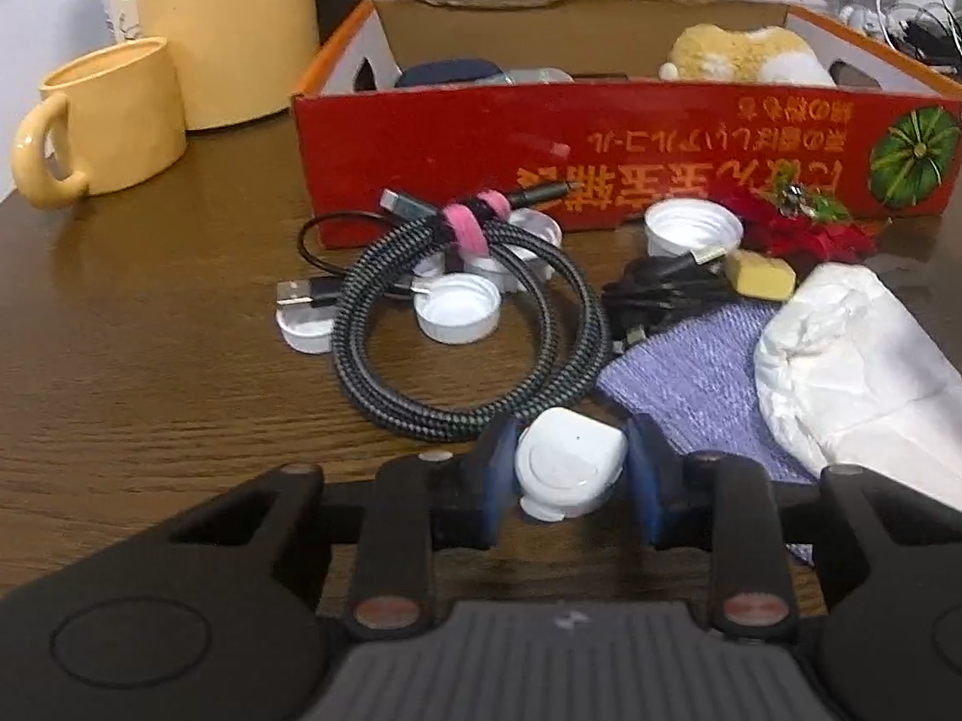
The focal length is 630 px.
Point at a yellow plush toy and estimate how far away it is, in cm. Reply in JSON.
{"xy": [738, 53], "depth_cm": 39.1}
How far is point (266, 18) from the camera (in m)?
0.37
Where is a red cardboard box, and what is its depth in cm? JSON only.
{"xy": [629, 154], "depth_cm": 25.5}
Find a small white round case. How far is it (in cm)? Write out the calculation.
Location: (572, 463)
Edge pixels: (516, 450), (611, 487)
Size in the image = sqrt((611 - 516)**2 + (487 - 450)**2) = 102 px
Physical size ~ 2.2 cm
Depth = focal length * physical size / size in the image = 630 * 2.2 / 102 = 13.6 cm
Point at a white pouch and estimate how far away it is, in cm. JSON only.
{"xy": [882, 386], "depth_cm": 18.1}
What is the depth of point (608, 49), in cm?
45.0
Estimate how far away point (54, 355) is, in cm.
19.4
